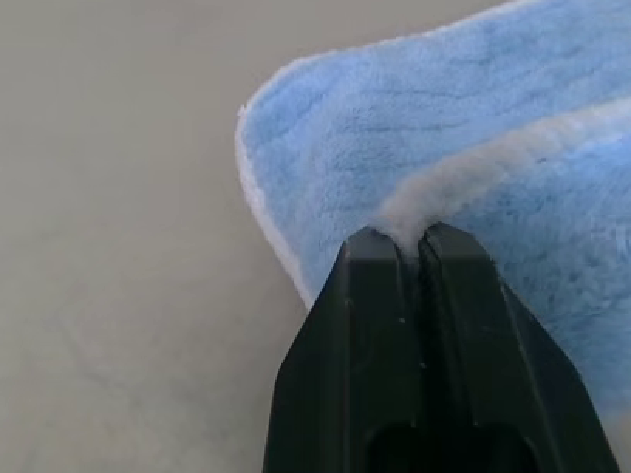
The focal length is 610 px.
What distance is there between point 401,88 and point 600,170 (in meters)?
0.059

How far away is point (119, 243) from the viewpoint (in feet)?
0.581

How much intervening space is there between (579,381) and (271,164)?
0.097 meters

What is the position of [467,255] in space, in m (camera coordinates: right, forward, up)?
(0.019, 0.078, -0.002)

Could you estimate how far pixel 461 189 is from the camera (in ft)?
0.316

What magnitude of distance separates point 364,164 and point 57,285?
9.9 centimetres

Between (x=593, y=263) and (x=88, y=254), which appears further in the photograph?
(x=88, y=254)

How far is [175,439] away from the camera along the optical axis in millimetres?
148

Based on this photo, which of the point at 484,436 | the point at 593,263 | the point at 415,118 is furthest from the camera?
the point at 415,118

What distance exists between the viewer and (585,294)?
0.098 m

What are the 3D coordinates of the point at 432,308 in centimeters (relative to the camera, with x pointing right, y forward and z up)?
(1.4, 7.5, -0.9)

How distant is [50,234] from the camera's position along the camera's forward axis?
182 mm

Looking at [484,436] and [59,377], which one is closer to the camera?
[484,436]

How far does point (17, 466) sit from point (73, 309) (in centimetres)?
4.0

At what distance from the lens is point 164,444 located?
0.148 meters

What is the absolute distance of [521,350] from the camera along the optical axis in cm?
6.5

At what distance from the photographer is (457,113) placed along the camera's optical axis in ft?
0.452

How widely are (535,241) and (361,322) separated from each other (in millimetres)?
43

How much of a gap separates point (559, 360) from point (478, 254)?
1.7cm

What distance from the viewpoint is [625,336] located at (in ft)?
0.329

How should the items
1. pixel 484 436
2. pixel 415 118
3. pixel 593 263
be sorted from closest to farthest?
pixel 484 436 → pixel 593 263 → pixel 415 118

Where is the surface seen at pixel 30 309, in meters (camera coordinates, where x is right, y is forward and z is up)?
(-0.077, 0.170, -0.020)

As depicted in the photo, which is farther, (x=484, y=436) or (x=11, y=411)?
(x=11, y=411)
